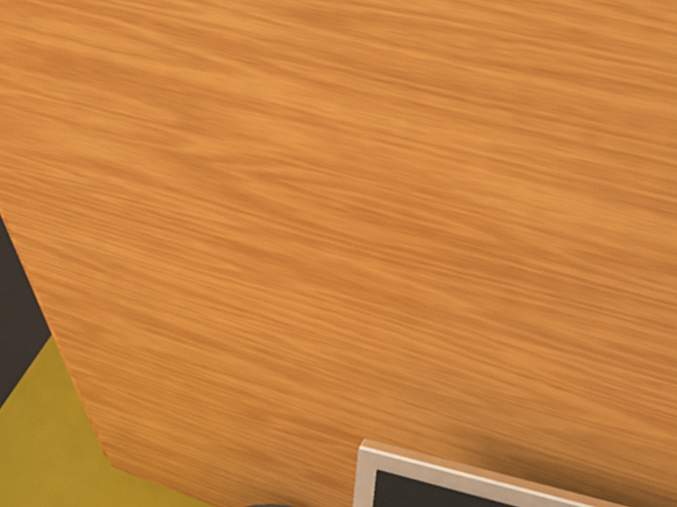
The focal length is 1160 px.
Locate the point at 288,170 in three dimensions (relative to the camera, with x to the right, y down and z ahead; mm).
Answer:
(-19, -31, 440)

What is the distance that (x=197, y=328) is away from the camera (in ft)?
1.832

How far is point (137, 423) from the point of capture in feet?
2.195

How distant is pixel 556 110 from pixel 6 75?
0.232 metres

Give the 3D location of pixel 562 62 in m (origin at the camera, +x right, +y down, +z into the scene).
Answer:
(0.067, -0.057, 0.348)

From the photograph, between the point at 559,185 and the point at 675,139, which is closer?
the point at 675,139

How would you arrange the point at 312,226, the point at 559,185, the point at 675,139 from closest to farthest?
1. the point at 675,139
2. the point at 559,185
3. the point at 312,226

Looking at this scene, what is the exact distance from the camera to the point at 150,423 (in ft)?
2.169

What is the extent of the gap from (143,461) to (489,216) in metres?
0.369

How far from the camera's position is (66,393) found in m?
0.774

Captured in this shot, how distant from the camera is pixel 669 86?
1.111 ft

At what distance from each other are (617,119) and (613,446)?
0.179m

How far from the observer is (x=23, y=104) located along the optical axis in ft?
1.579

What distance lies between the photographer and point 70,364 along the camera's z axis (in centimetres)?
64.9

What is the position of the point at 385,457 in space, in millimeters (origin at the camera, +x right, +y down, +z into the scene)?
(20, 87, 497)

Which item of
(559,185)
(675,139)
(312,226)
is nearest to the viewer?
(675,139)

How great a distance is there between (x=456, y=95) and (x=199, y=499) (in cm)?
41.2

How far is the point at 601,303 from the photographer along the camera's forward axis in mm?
421

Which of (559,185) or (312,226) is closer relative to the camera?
(559,185)

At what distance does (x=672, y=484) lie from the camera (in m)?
0.487

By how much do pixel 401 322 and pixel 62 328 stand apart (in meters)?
0.223

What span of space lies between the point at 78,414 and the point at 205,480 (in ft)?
0.403
